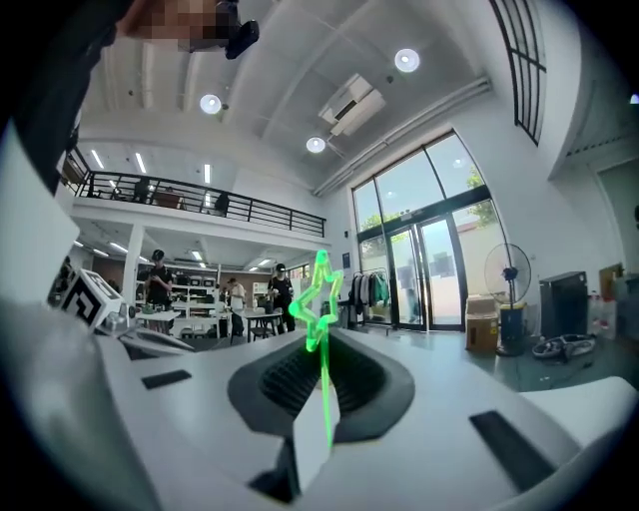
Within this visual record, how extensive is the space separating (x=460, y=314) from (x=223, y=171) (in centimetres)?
840.7

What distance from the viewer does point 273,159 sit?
4796 millimetres

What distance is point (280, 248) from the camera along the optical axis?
464.6cm

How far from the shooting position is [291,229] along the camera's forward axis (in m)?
4.816

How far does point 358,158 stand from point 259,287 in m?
7.438

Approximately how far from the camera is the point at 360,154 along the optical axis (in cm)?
401.4

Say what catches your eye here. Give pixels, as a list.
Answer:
- stick [320, 298]

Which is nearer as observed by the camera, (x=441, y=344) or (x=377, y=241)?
(x=441, y=344)

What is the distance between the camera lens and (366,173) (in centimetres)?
442.0

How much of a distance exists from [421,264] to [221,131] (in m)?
7.203

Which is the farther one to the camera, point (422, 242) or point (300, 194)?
point (300, 194)

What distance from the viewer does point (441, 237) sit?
2.905 m

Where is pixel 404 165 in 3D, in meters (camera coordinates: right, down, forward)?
(2.315, -2.575, 3.732)

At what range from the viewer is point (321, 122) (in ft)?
12.804

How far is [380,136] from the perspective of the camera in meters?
3.672

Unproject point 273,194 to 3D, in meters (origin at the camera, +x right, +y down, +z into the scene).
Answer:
(-1.759, -2.010, 4.755)

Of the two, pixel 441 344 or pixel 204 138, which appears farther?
pixel 204 138

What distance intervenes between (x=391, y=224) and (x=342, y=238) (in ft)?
5.353
